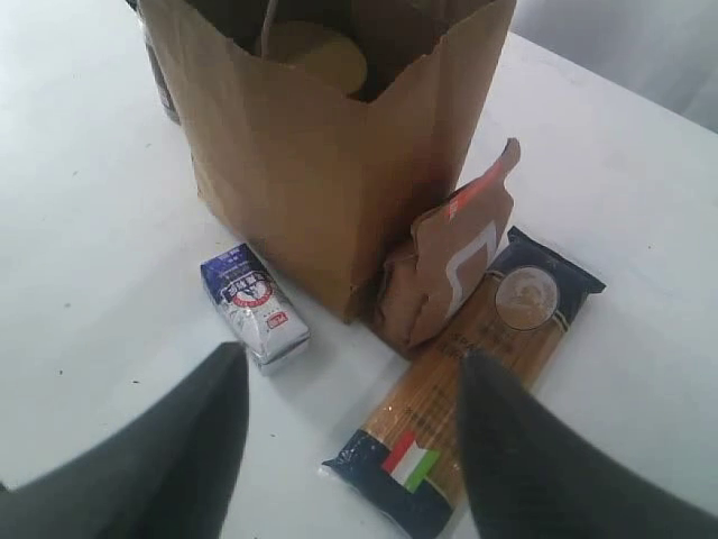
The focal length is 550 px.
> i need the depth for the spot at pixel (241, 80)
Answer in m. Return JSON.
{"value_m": 0.317}
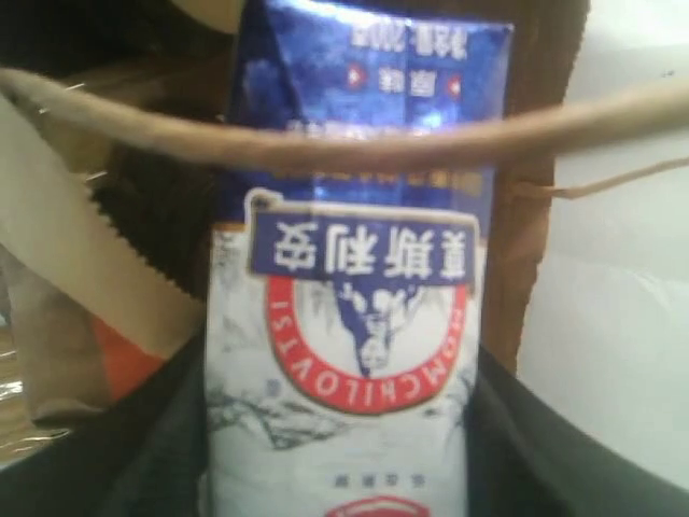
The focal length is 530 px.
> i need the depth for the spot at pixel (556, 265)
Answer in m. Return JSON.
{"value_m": 0.635}
